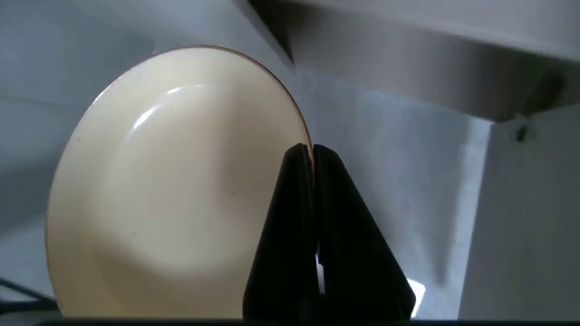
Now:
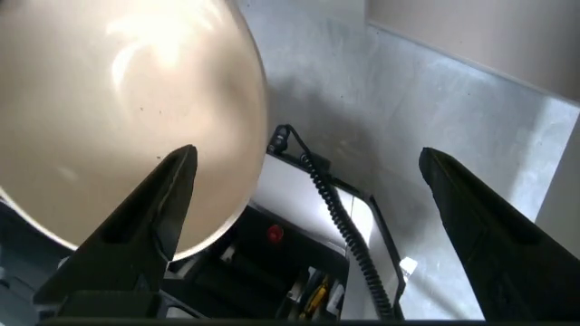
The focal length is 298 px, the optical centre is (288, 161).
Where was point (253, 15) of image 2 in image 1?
hidden
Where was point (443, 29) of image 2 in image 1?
[358, 66]
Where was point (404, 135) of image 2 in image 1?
[351, 162]
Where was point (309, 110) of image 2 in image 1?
hidden
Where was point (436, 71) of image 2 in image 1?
[370, 100]
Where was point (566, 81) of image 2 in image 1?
[471, 100]
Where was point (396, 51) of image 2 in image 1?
[332, 86]
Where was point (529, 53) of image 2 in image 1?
[435, 79]
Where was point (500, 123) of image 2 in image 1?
[436, 142]
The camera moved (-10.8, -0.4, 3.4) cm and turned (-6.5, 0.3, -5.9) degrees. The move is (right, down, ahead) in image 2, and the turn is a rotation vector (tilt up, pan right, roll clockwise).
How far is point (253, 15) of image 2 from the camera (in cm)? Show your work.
Same point in image 1: hidden, so can't triangulate
Depth by eye ≈ 68.7 cm
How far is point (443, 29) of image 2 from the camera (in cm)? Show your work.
Same point in image 1: (358, 66)
Lens distortion: small
Corrected for the turn = (358, 66) rotated by (6.5, -0.3, 5.9) degrees = (371, 36)
Disparity in x = 371 − 443 = -72 px
Pixels from centre = 371 − 288 = 83 px
Depth = (focal length × move right − pixels from centre × move ahead) / disparity = (298 × (-10.8) − 83 × 3.4) / (-72) = (-3218.4 − 282.2) / (-72) = -3500.6 / (-72) = 48.6 cm
